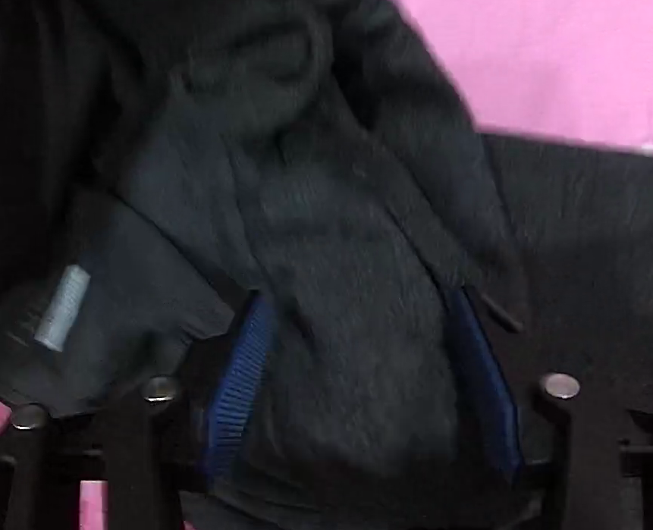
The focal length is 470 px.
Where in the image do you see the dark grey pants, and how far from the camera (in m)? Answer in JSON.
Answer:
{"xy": [650, 290], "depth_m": 0.106}

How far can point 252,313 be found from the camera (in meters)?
0.110

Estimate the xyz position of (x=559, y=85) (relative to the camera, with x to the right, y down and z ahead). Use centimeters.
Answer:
(9.8, -7.3, 16.7)

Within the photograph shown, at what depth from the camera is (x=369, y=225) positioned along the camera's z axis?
0.131m

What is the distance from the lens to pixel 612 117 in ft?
0.493

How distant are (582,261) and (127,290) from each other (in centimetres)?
15.1

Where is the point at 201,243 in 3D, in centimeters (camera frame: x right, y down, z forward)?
(-4.2, -0.6, 15.2)

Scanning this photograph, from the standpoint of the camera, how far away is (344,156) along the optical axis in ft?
0.450

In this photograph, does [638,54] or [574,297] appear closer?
[574,297]

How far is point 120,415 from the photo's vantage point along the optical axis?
7.4 centimetres

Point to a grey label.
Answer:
(63, 310)

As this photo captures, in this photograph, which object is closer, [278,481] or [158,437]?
[158,437]

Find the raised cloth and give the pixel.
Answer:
(135, 26)

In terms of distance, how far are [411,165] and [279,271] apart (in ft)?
0.166

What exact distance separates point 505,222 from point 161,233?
0.113m

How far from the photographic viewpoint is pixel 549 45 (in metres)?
0.178

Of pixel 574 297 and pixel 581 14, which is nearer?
pixel 574 297

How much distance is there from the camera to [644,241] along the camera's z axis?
0.111 metres

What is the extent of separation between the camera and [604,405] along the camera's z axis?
68 millimetres

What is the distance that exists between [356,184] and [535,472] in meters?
0.094
